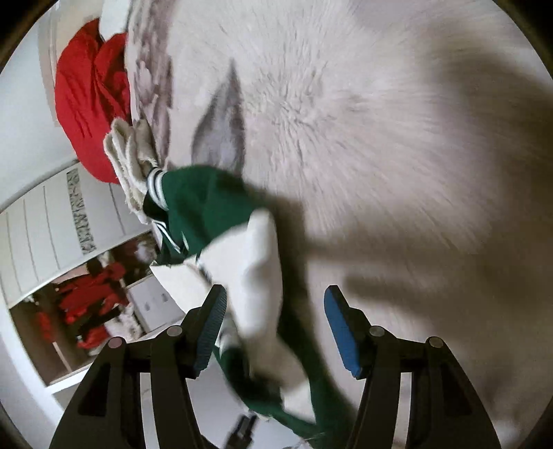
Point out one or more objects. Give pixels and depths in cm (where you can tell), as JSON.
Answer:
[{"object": "white sleeve", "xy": [256, 262], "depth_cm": 13.4}, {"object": "fluffy blanket", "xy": [363, 121]}, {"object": "cream towel", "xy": [131, 162]}, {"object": "jacket", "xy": [207, 203]}, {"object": "red garment", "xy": [90, 93]}]

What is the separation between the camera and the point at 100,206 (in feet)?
3.77

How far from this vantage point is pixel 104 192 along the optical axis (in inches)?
46.36

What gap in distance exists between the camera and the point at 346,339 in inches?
2.93

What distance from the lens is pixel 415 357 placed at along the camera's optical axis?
5.4 centimetres

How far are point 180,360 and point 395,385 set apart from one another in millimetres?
70

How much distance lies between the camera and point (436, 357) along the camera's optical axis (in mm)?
49

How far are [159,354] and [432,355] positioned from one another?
0.309 feet

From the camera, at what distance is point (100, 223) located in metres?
1.14

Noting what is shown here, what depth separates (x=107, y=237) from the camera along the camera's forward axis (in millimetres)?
1157

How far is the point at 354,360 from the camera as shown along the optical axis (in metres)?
0.06

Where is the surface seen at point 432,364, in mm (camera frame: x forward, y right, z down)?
(47, 52, 44)

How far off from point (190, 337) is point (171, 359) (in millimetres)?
17

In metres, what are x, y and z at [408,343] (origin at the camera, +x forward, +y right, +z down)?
(0.062, 0.050, 0.042)
